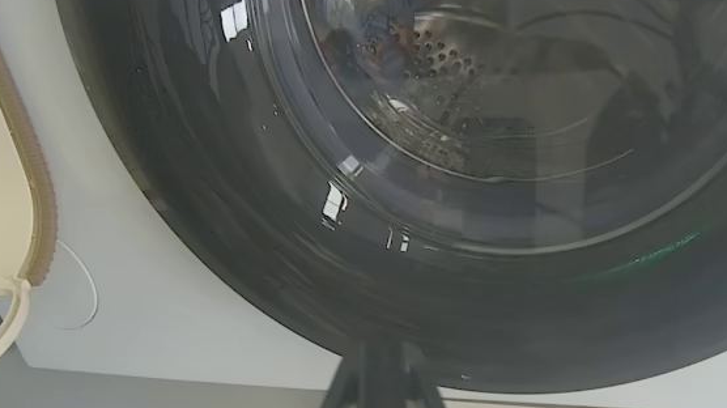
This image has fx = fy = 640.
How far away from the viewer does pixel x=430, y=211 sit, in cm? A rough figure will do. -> It's about 40 cm away.
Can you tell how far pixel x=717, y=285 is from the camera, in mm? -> I'd estimate 346 mm.
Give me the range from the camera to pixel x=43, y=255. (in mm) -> Close to 433 mm.
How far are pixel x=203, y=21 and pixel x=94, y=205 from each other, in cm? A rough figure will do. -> Roughly 18 cm.
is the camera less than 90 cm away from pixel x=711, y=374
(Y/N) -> Y.
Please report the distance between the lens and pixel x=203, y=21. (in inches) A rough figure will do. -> That's 14 in.
